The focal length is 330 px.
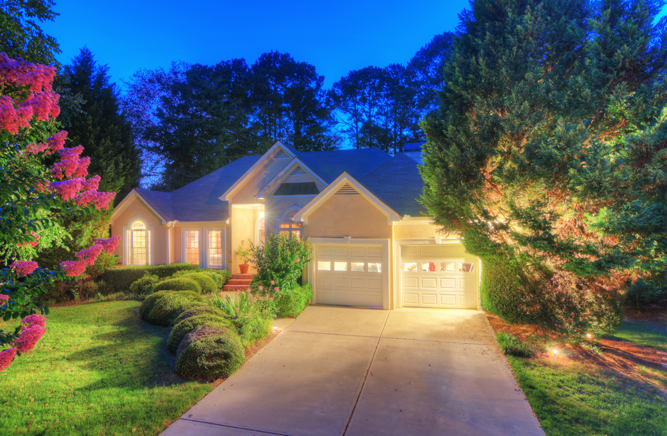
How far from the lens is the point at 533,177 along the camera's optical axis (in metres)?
8.06

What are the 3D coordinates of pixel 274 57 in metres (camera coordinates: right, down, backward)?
(-7.07, -19.28, -39.72)

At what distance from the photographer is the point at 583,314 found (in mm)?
8000

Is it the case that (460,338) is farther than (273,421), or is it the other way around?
(460,338)

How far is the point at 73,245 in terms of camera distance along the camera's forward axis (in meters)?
13.8

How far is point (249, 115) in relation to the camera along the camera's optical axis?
36.9 metres

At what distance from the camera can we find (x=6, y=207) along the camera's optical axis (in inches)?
139

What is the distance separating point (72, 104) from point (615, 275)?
1772cm

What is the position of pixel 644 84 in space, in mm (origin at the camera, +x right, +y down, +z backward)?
(7026, -3020, -7492)

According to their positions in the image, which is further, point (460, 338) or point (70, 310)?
point (70, 310)

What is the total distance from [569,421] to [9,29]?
1401 cm

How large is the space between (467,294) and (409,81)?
30.0 meters

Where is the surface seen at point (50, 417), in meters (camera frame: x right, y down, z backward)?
(-4.60, 3.23, -5.39)

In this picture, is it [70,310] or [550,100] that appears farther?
[70,310]

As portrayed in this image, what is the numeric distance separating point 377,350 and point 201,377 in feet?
13.4

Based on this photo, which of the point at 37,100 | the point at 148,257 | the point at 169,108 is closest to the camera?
the point at 37,100

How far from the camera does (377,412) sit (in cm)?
555

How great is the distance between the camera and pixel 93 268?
14609mm

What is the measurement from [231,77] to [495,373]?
3975 centimetres

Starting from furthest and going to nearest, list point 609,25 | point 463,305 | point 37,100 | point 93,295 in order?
1. point 93,295
2. point 463,305
3. point 609,25
4. point 37,100

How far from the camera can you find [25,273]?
404cm

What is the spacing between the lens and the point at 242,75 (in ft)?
126

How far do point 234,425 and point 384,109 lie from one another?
1399 inches
